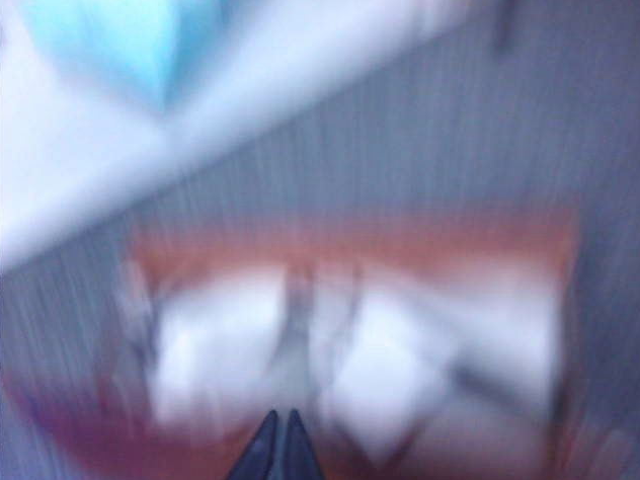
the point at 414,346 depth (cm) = 16.7
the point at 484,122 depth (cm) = 18.9
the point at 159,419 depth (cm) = 18.5
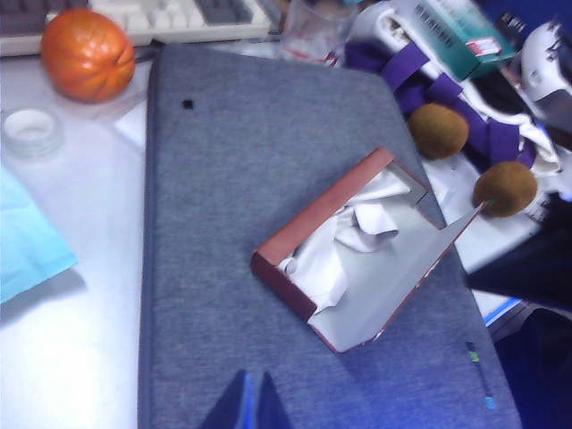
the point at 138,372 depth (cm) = 27.1
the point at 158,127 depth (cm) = 36.3
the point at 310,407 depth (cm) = 27.1
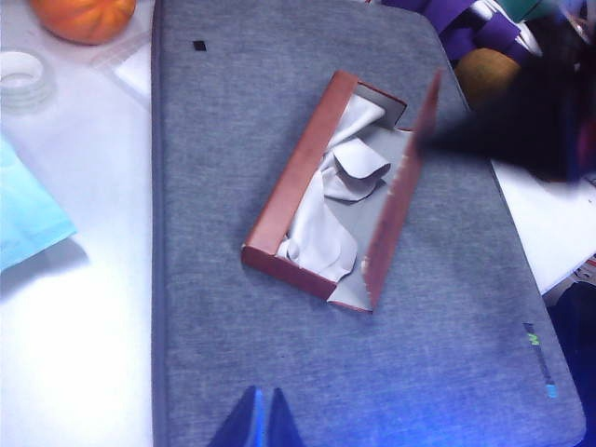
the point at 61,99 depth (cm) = 31.5
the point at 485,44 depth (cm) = 44.5
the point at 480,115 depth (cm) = 23.2
